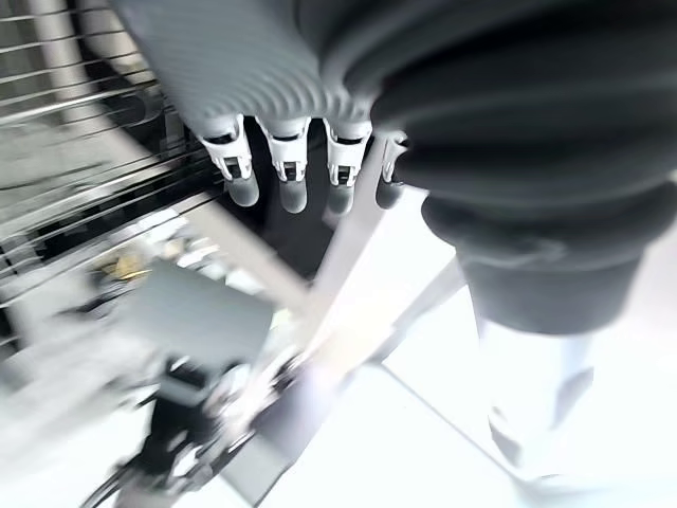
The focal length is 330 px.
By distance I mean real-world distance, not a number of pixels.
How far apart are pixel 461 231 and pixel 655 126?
0.036m

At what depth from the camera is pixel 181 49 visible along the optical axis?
2.68 inches

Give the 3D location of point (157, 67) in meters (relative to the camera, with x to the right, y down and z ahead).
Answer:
(-0.043, -0.048, 0.076)

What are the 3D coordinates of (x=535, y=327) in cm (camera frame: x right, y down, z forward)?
(5.2, 1.4, 8.7)

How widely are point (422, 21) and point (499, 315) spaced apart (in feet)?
0.245

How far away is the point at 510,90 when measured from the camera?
4.7 centimetres

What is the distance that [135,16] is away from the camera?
0.203ft

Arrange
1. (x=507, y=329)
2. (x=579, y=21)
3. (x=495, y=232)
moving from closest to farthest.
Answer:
(x=579, y=21), (x=495, y=232), (x=507, y=329)

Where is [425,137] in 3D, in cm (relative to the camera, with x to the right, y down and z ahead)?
(1.6, -2.7, 6.3)

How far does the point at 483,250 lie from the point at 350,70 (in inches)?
1.78

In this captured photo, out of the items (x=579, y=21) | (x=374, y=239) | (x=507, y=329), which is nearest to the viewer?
(x=579, y=21)

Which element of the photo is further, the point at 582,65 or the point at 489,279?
the point at 489,279

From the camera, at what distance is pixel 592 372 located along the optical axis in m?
0.114

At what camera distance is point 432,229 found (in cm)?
8.3

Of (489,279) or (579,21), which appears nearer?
(579,21)

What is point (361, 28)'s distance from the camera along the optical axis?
50mm

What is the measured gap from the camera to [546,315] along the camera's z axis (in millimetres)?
83

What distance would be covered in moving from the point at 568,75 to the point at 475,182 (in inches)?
0.84

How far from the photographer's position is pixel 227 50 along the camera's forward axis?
0.215ft

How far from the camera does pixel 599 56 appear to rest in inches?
1.54

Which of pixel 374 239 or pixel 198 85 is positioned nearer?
pixel 198 85

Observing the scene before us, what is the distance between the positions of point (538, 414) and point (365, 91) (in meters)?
0.164
